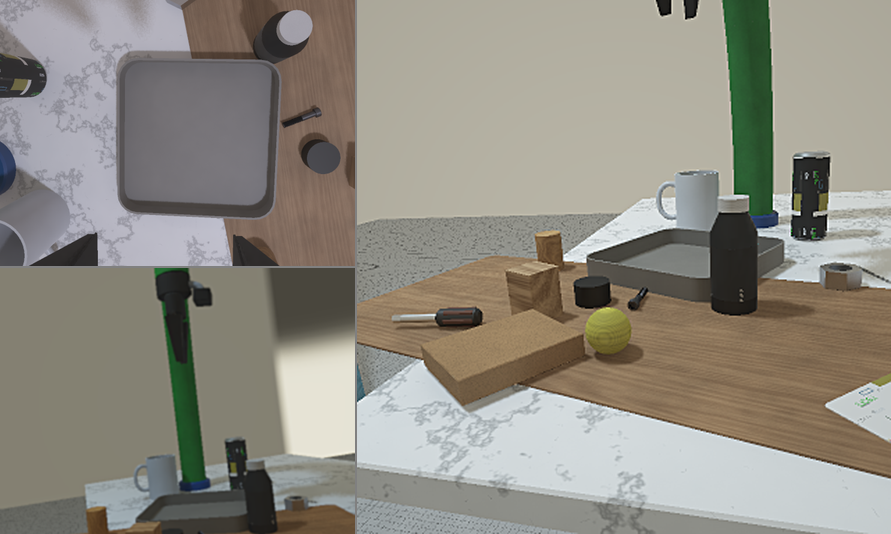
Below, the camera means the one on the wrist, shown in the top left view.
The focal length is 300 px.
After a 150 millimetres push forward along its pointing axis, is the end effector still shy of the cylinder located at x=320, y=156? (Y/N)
Y.

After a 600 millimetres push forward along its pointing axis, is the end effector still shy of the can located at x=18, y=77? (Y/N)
N.

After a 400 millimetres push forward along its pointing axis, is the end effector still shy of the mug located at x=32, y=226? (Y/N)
N.

